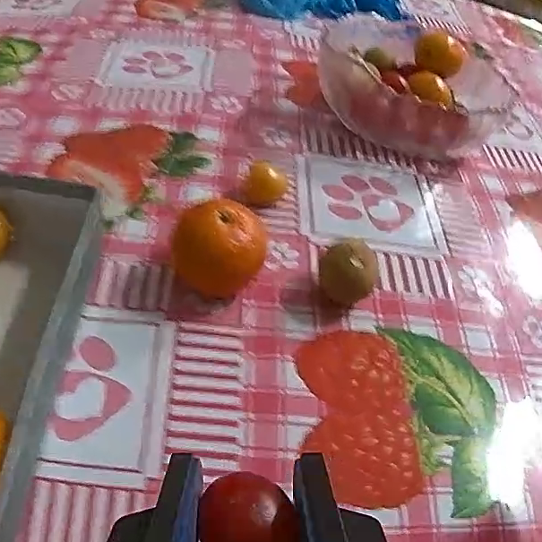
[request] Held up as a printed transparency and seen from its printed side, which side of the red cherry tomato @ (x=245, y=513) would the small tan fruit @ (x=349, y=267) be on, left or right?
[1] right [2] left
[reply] 1
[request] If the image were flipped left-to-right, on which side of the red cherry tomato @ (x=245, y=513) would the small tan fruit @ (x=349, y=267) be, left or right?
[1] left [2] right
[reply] 1
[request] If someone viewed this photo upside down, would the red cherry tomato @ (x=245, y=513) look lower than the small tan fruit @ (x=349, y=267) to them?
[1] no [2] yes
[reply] 1
